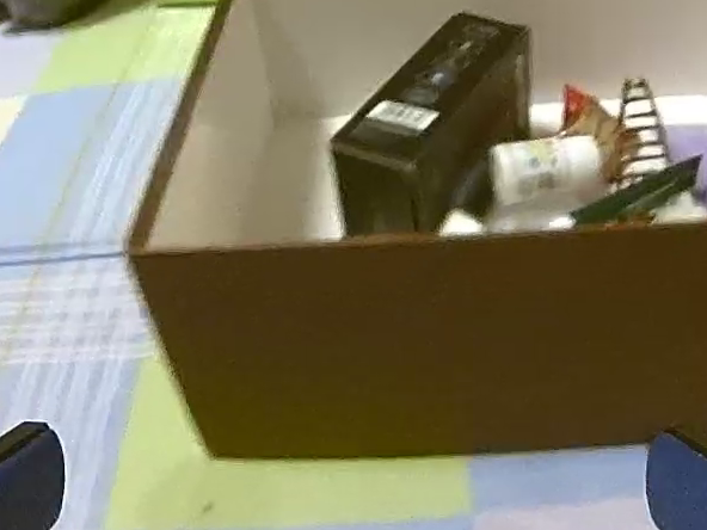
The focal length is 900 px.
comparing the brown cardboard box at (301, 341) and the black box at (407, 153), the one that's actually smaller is the black box.
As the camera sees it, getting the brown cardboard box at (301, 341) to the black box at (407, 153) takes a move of 4.1 cm to the right, 7.1 cm up and 6.4 cm forward.
